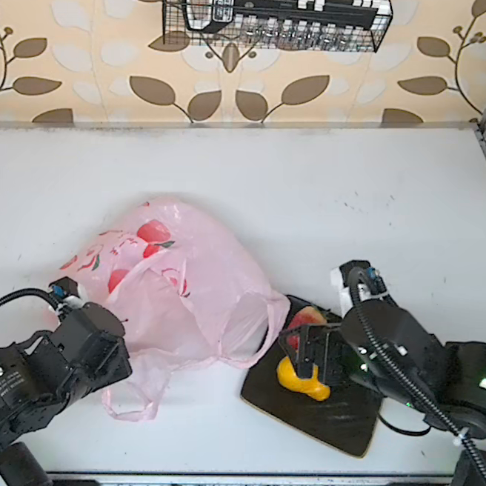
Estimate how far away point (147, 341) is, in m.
0.928
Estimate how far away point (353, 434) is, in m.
0.805
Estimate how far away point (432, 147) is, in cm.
119.5
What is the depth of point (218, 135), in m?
1.234
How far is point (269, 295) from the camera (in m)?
0.823
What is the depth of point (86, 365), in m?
0.579
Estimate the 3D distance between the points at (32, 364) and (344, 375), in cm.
36.0
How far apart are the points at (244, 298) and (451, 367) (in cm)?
35.2
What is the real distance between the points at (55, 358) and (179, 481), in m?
0.347
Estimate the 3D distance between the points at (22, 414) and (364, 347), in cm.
33.6
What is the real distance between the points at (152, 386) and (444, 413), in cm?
36.3
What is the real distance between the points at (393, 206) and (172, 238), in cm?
47.2
